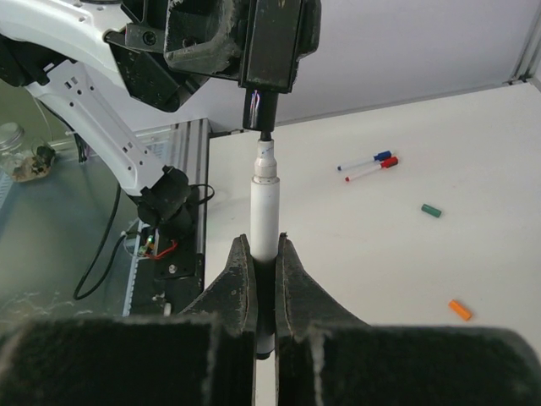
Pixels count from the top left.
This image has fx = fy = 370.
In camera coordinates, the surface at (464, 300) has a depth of 51.6cm.
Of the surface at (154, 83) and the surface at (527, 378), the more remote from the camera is the surface at (154, 83).
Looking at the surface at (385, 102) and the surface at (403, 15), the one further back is the surface at (385, 102).
